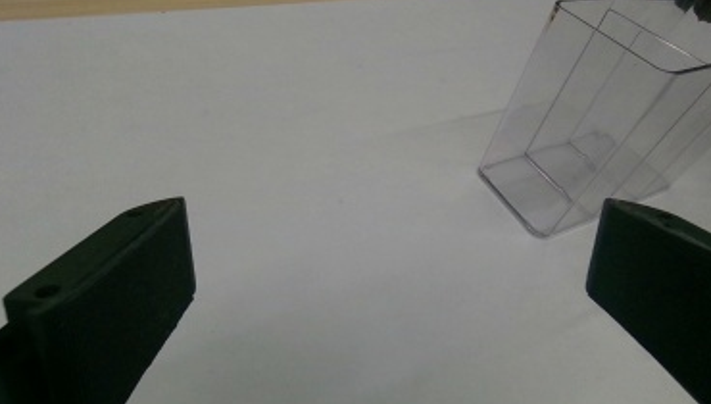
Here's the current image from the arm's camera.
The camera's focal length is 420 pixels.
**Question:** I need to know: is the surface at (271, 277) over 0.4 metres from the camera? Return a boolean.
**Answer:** False

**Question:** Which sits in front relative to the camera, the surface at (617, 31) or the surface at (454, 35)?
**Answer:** The surface at (617, 31).

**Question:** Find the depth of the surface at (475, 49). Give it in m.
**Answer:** 0.366 metres.

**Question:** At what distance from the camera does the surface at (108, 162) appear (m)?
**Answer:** 0.219 metres.

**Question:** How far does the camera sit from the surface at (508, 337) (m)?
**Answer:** 0.184 metres.

